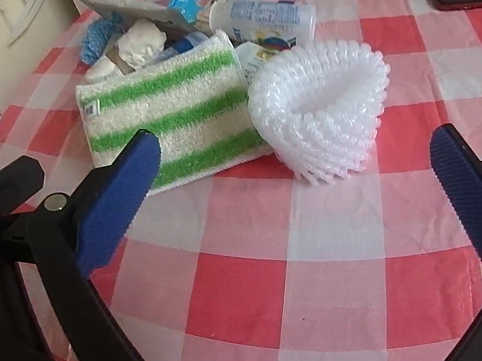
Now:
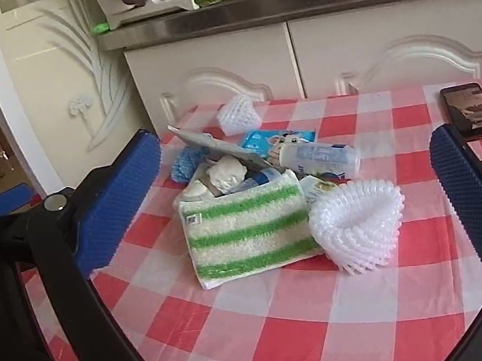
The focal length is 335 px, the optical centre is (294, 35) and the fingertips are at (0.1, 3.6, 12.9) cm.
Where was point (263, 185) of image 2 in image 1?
[185, 53]
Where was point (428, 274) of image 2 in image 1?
[422, 185]
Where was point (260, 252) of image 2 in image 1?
[183, 153]
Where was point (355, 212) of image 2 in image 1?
[316, 89]
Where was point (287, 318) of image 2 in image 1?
[228, 255]
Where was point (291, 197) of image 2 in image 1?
[223, 70]
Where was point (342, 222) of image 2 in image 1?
[297, 105]
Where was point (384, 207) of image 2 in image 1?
[361, 82]
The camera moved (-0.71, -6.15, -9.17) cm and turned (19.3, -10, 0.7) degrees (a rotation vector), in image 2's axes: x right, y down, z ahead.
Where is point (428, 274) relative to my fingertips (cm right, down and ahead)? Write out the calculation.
Match in image 1: (422, 185)
Lens distortion: too large to triangulate
Depth by eye: about 21.9 cm
Right of the camera: about 11.7 cm
Down from the camera: about 20.8 cm
Offset = (right, down, depth) - fingertips = (11.7, 20.8, 21.9) - (0.1, 3.6, 12.9) = (11.6, 17.2, 9.0) cm
Is that point where the fingertips would close? no
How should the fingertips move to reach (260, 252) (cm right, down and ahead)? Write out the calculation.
Match in image 1: (183, 153)
Lens distortion: too large to triangulate
Depth by eye: about 27.0 cm
Right of the camera: about -3.2 cm
Down from the camera: about 20.7 cm
Offset = (right, down, depth) - fingertips = (-3.2, 20.7, 27.0) - (0.1, 3.6, 12.9) = (-3.3, 17.1, 14.1) cm
Is that point where the fingertips would close? no
